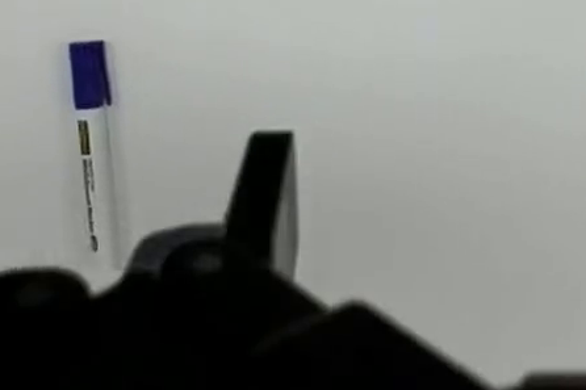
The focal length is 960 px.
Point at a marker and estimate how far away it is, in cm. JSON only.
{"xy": [91, 78], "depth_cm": 53.4}
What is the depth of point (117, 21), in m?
0.543
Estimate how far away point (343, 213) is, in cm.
57.6
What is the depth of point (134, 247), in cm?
55.9
